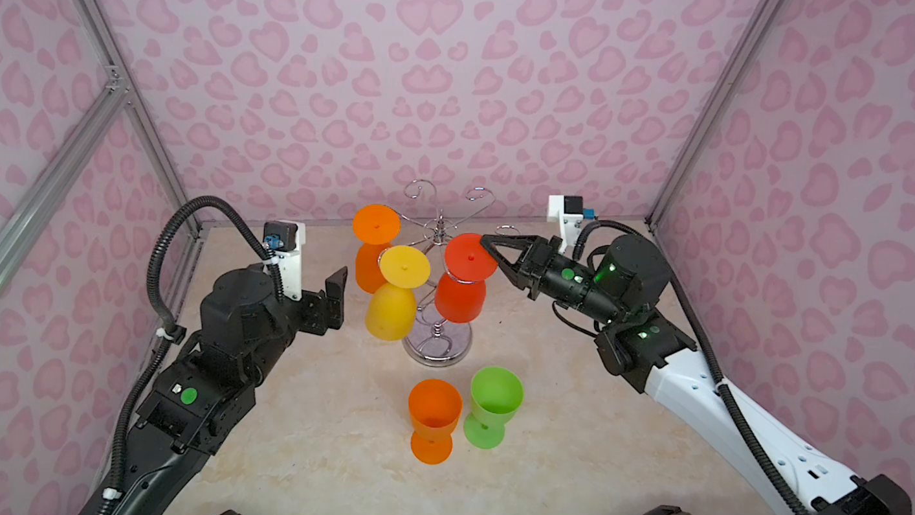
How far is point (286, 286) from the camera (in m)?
0.57
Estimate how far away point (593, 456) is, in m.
0.87
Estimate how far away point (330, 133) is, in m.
1.07
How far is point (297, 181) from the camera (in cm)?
117.0
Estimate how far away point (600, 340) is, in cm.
59.3
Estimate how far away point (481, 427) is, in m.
0.89
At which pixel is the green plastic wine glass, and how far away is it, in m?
(497, 392), 0.824 m
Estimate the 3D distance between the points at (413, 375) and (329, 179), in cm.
50.7
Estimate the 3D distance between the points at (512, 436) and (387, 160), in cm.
64.8
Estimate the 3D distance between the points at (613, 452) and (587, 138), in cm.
65.6
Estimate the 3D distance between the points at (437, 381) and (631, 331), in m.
0.32
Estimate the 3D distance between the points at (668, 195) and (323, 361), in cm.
91.2
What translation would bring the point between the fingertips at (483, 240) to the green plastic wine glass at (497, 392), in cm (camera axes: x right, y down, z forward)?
4.8, 25.2, 13.8
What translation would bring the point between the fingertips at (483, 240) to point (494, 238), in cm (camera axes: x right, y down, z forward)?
1.5, -0.1, -0.9
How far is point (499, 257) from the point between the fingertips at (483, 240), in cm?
3.9
